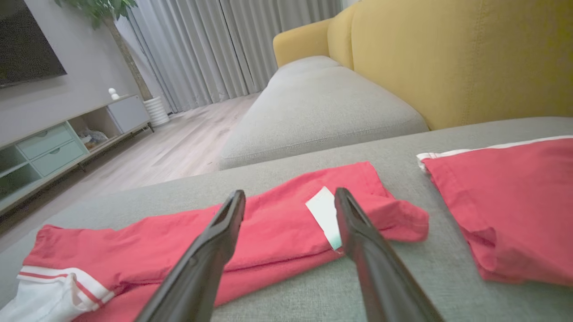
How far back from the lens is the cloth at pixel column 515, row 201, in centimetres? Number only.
15.7
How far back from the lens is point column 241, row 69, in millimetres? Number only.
3354
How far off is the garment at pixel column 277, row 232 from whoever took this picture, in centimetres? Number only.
20.1
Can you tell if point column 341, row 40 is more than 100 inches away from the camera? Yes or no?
No.
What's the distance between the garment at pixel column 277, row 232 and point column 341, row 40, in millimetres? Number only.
1689
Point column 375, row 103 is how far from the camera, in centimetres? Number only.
58.6
